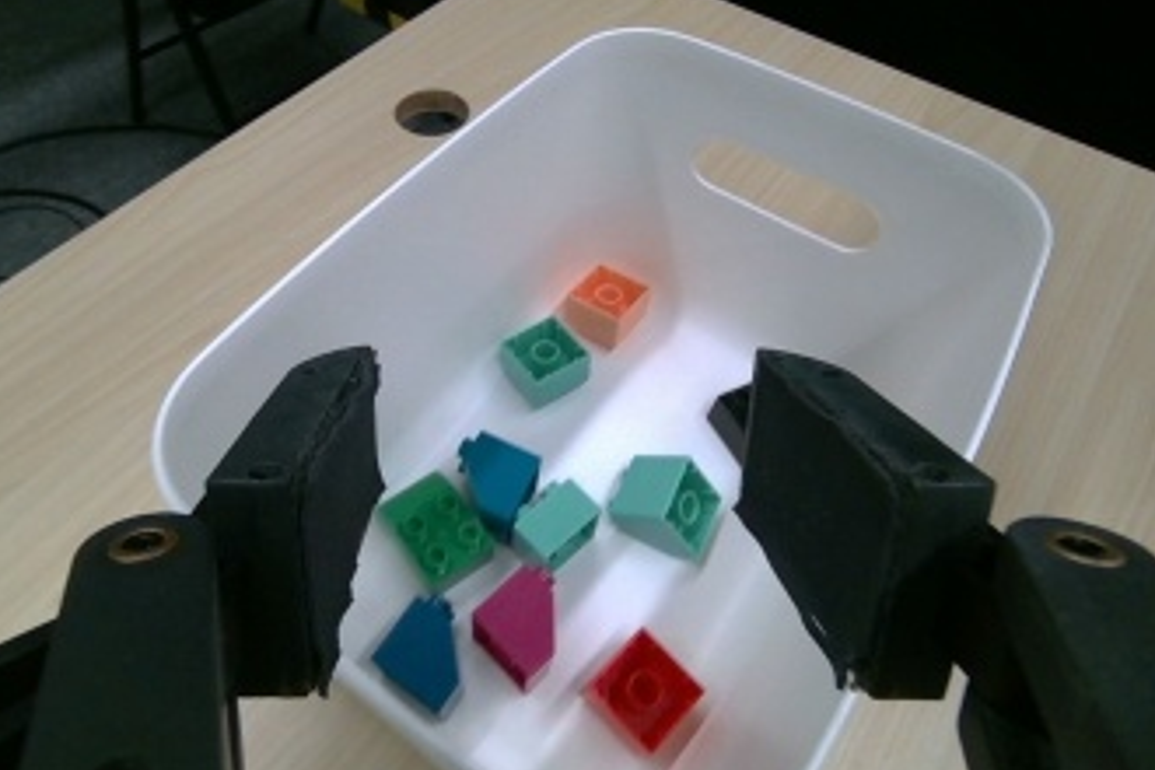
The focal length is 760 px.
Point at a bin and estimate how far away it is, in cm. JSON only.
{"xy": [988, 215], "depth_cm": 26.6}
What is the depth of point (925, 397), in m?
0.28
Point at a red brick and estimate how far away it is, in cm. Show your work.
Pixel: (652, 687)
Opposite edges: (614, 725), (676, 663)
Apparent span = sqrt((676 - 614)^2 + (725 - 663)^2) = 88 px
True span ≈ 3.2 cm
Depth = focal length * true span / apparent span = 760 * 3.2 / 88 = 27.6 cm
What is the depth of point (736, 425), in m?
0.34
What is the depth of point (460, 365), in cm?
35.4
